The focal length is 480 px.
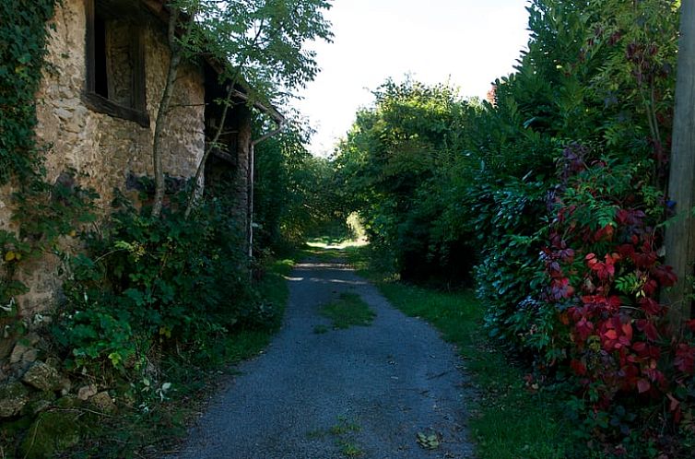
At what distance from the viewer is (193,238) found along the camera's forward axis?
5.94 metres

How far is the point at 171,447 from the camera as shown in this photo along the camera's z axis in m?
3.89

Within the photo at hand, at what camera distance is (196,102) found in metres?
7.81

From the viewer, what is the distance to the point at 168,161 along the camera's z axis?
22.8 feet

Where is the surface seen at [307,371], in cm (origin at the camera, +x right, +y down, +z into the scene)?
(-50, 176, 596)

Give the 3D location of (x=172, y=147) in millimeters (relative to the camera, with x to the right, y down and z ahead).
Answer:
(-2558, -1195, 7070)

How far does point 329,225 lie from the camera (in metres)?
36.0

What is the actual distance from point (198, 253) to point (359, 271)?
14.5m

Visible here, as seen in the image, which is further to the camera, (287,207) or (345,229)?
(345,229)

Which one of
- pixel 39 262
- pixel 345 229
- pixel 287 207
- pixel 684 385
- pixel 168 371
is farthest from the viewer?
pixel 345 229

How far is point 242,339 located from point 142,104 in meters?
3.61

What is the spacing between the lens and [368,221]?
946 inches

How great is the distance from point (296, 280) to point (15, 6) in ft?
41.6

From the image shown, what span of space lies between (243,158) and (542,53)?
7595 millimetres

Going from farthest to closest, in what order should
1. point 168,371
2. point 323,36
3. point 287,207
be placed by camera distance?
point 287,207 → point 323,36 → point 168,371

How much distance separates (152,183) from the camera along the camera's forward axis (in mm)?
6312

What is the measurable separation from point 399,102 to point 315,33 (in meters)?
10.4

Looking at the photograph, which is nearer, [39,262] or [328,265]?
[39,262]

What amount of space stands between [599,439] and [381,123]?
14.4 meters

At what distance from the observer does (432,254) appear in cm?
1338

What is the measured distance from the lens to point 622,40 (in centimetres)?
393

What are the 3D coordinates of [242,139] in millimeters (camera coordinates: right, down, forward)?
(-2523, -2167, 11641)

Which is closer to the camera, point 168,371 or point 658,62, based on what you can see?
point 658,62
